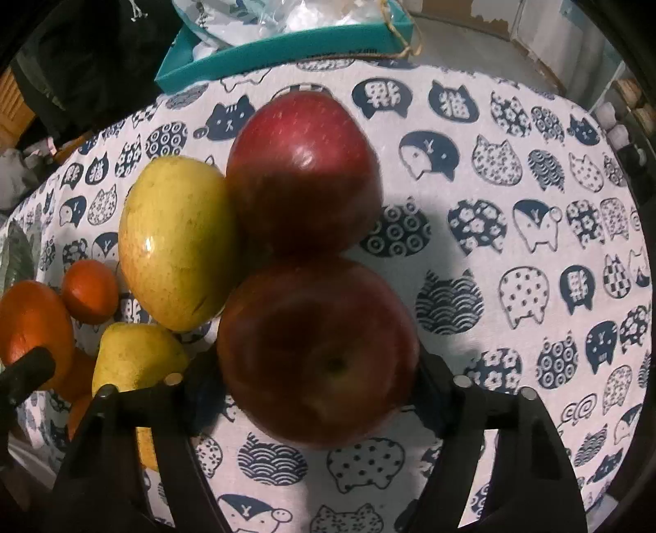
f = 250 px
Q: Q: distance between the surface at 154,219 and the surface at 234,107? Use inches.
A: 4.6 inches
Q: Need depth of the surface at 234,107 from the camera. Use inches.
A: 5.7 inches
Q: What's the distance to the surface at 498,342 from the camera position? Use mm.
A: 107 millimeters
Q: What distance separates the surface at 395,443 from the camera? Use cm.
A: 10.3 centimeters
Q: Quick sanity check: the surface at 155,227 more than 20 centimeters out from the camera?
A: no
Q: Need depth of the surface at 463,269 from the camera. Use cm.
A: 12.1 centimeters
